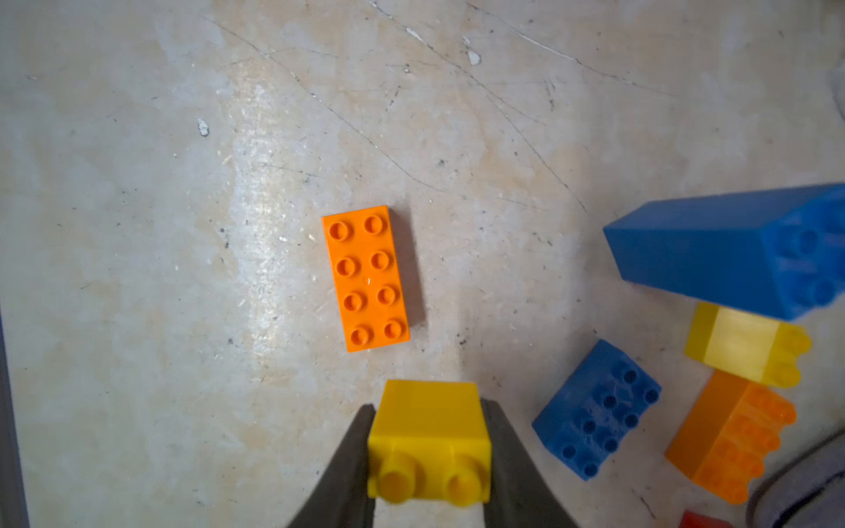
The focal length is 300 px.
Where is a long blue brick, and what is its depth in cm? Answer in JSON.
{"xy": [597, 408], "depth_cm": 16.0}
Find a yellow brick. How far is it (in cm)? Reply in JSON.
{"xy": [429, 438], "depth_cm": 7.6}
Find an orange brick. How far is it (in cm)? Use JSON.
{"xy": [359, 233], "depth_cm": 14.3}
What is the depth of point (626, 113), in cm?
16.5
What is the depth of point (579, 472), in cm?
16.0
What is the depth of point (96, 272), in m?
0.155
